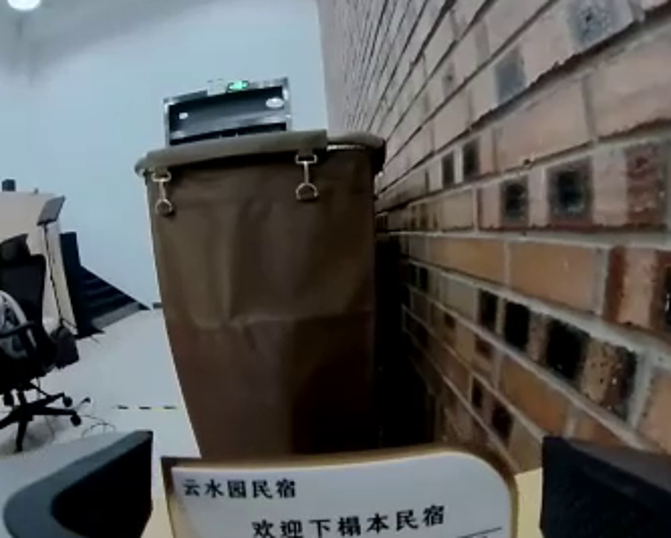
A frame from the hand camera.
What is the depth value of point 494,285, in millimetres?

314 mm.

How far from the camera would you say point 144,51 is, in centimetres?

398.7 cm.

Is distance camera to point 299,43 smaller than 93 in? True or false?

False.

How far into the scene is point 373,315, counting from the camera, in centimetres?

46.9 cm.

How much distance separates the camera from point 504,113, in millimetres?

261 mm.

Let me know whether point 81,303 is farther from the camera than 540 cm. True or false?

False.

